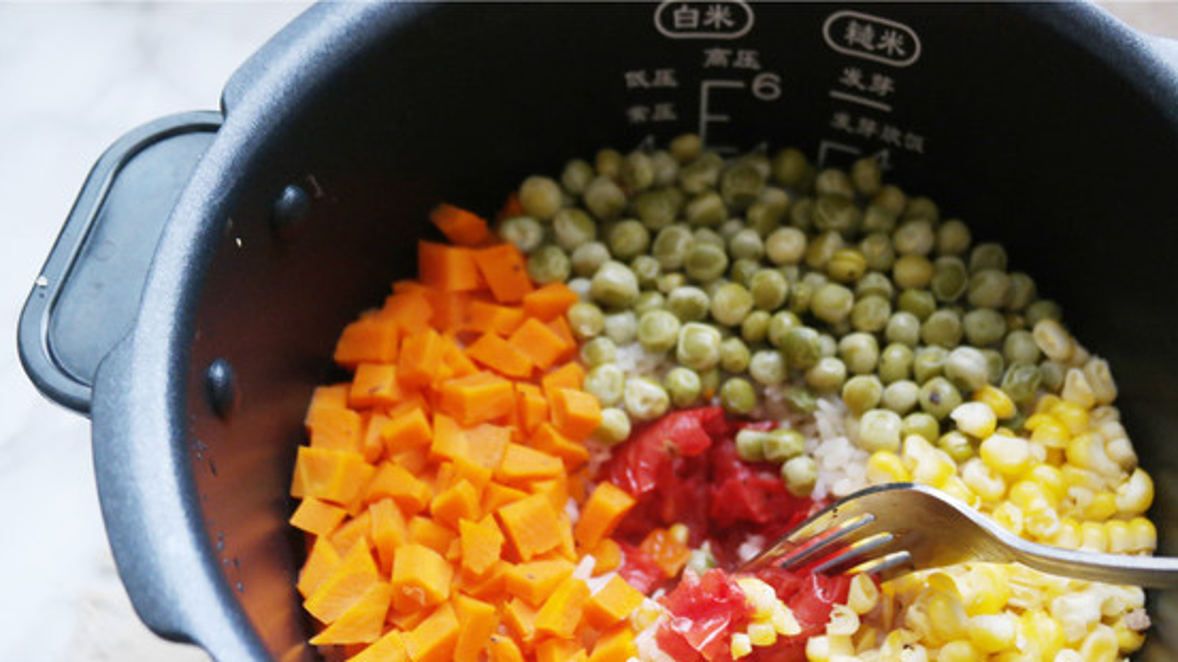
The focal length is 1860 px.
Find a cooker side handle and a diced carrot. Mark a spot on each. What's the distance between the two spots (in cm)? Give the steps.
Cooker side handle: at (107, 254), depth ≈ 35.6 cm
Diced carrot: at (344, 584), depth ≈ 37.3 cm
Gap across the image ≈ 7.7 cm
Depth gap = 37.3 - 35.6 = 1.7 cm
Straight-line distance = √(gap across the image² + depth gap²) = √(7.7² + 1.7²) = 7.9 cm
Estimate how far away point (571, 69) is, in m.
0.405
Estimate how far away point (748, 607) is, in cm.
37.7
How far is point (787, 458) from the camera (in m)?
0.410
